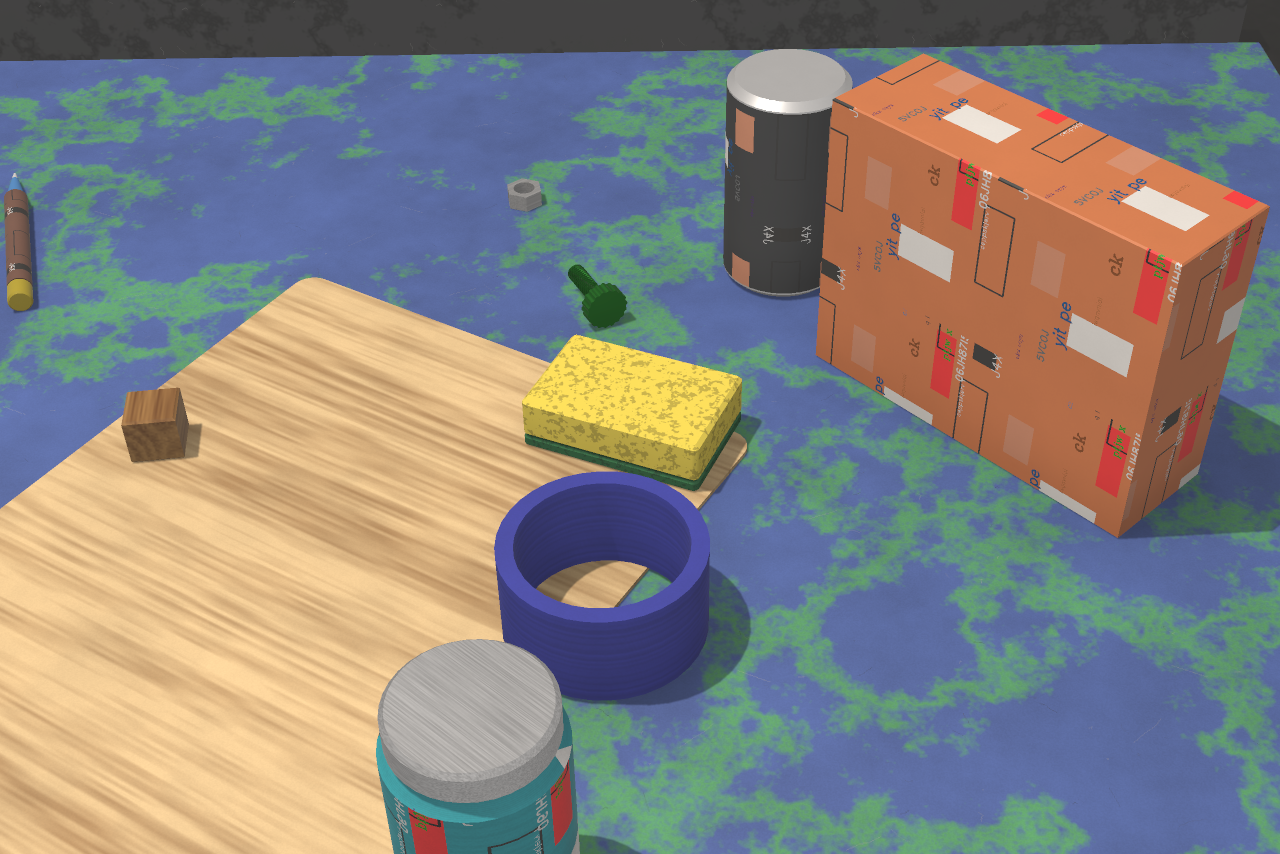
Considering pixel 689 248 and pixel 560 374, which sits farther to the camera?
pixel 689 248

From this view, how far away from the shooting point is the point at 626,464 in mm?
804

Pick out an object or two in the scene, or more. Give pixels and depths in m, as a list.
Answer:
- marker (17,247): 0.947 m

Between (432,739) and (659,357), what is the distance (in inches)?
13.00

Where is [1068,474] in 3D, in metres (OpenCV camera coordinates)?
(0.201, 0.022, 0.775)

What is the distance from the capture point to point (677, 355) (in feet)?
2.894

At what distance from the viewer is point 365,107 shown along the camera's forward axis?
109.3 centimetres

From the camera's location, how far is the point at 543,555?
2.434ft

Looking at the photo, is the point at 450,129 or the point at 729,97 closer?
the point at 729,97

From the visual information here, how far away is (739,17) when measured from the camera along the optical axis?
120.2 cm

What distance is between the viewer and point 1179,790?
2.164 ft

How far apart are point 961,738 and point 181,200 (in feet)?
1.938

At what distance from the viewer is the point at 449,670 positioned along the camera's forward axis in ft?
1.849

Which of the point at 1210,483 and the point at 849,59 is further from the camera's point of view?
the point at 849,59

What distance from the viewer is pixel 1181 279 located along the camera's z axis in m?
0.676

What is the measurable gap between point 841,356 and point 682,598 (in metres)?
0.231

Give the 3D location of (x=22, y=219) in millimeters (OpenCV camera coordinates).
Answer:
(-364, -122, 973)

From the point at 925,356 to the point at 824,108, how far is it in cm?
14.0
